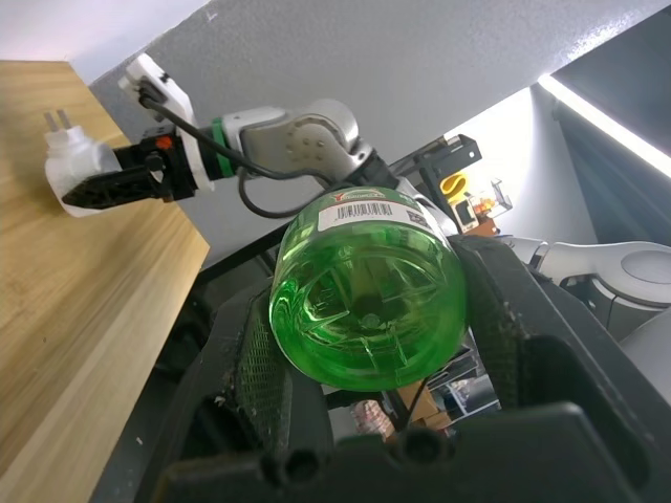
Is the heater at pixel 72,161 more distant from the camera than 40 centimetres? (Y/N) N
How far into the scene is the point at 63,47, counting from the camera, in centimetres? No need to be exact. 45
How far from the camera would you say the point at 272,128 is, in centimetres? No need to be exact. 35
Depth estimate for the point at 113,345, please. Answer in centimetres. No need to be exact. 34
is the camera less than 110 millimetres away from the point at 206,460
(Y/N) Y
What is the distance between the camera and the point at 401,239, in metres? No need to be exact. 0.09
